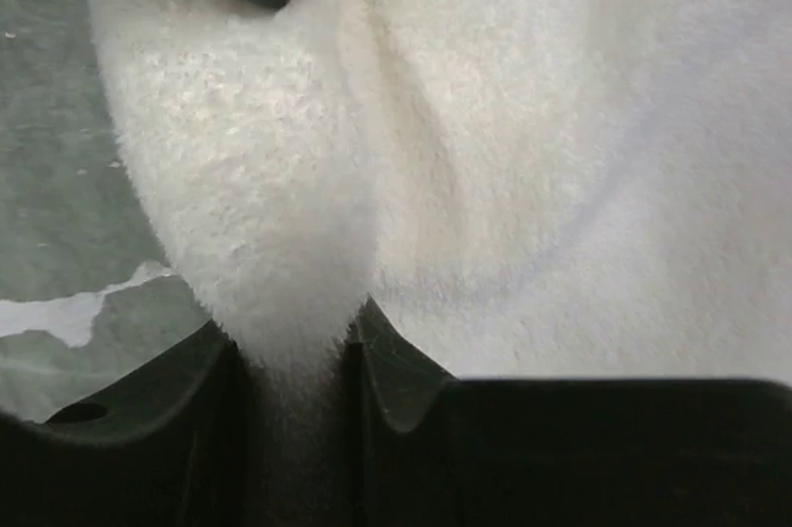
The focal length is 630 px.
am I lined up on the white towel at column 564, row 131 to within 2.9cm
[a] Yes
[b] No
b

